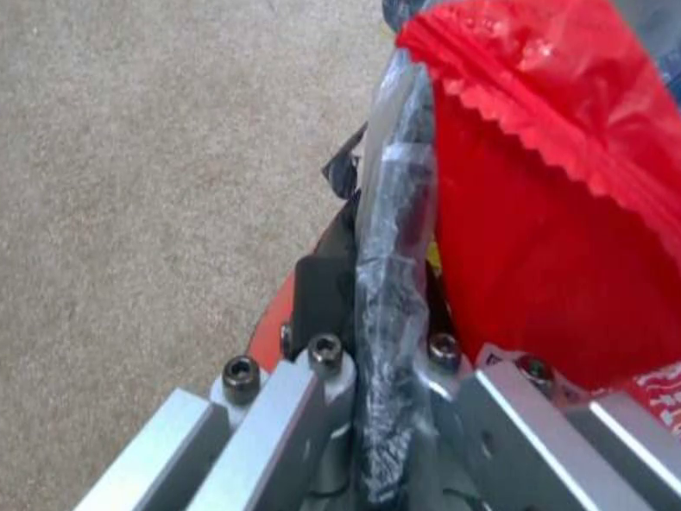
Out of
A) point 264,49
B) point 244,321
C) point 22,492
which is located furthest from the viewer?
point 264,49

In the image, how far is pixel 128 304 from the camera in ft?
1.232

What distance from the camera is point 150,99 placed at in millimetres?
460

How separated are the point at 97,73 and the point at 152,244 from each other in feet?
0.573

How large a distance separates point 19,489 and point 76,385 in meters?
0.066

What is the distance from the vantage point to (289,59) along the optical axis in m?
0.552

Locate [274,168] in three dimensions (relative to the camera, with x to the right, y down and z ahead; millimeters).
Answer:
(-75, -75, 480)

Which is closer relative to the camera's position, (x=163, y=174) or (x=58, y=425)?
(x=58, y=425)

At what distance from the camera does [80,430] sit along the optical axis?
0.331 metres

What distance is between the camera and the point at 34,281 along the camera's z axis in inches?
14.06

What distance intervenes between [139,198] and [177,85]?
124mm

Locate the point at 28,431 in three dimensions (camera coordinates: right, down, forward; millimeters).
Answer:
(-246, 104, 319)

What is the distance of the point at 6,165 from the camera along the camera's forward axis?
0.385 metres

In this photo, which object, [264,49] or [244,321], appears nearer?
[244,321]

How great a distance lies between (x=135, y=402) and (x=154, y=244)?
0.115m

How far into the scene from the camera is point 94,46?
46.4 cm

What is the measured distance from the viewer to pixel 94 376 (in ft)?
1.137
